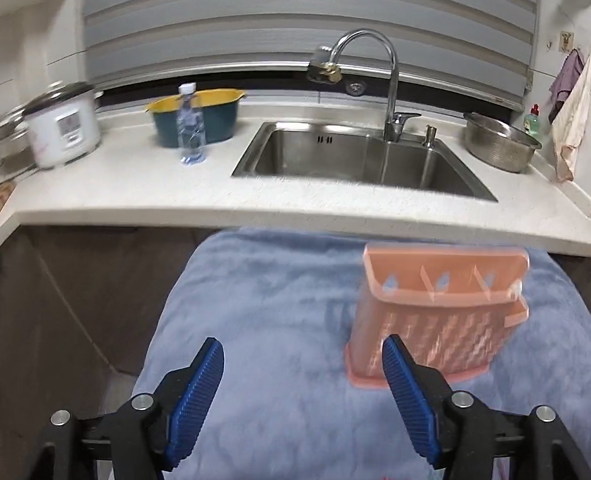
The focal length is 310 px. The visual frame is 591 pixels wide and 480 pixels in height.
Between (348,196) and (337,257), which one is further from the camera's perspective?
(348,196)

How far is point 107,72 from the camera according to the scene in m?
0.88

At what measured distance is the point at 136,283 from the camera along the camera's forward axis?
0.64 m

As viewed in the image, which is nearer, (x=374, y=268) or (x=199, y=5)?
(x=374, y=268)

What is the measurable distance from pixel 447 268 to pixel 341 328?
0.15 metres

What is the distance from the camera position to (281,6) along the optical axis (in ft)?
2.52

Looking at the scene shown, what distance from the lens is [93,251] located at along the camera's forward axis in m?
0.59

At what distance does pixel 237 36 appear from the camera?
2.732ft

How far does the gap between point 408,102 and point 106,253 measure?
103.8 centimetres

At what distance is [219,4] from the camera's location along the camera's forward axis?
760mm

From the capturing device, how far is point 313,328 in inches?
14.46

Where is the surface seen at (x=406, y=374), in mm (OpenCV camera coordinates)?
(37, 44, 89)

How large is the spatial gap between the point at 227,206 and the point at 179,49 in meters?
0.76

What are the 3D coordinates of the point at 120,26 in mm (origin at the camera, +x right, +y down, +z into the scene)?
(-635, -792, 773)

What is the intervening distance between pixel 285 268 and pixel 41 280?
709 millimetres

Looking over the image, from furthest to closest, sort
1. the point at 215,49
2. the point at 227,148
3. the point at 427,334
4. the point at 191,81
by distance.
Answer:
the point at 191,81
the point at 215,49
the point at 227,148
the point at 427,334

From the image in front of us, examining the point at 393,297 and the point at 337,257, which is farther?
the point at 337,257

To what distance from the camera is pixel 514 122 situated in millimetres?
916

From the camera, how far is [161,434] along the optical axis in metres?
0.06

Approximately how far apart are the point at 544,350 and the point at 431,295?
283 millimetres

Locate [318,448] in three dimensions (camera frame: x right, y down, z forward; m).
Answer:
(0.022, 0.198, 0.242)

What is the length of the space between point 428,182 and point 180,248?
739 mm

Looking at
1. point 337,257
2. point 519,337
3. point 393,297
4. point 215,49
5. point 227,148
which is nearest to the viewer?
point 393,297
